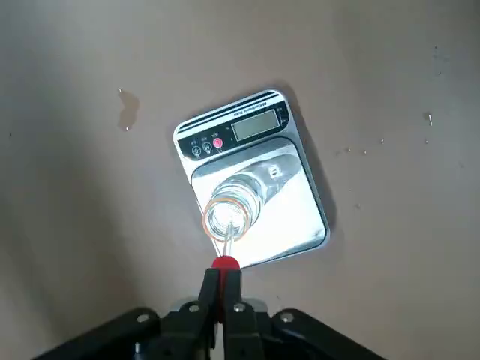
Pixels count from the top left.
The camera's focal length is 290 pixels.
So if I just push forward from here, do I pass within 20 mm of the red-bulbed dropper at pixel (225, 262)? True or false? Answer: True
